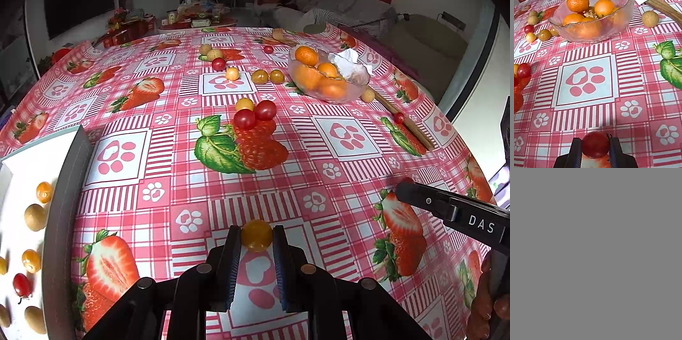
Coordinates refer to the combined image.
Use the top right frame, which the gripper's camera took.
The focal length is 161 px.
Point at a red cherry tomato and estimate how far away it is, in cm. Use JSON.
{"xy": [595, 144], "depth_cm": 11.3}
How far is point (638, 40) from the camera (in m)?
0.194
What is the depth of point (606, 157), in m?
0.129
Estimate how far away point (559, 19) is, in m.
0.222
